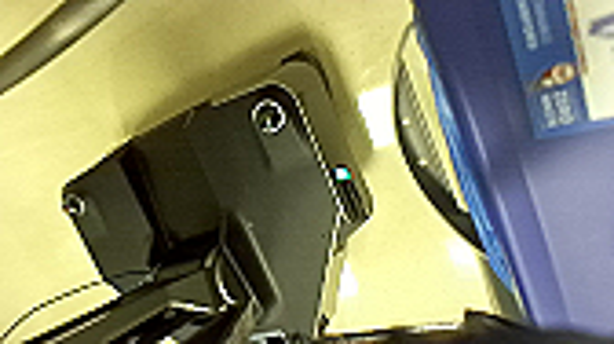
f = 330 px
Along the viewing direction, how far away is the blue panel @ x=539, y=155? 140 millimetres
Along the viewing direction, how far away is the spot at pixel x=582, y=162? 132 millimetres
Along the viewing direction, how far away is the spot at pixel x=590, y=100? 120 millimetres
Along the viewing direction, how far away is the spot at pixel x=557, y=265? 151 millimetres
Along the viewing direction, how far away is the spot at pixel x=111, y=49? 887 millimetres
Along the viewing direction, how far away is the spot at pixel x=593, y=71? 114 millimetres
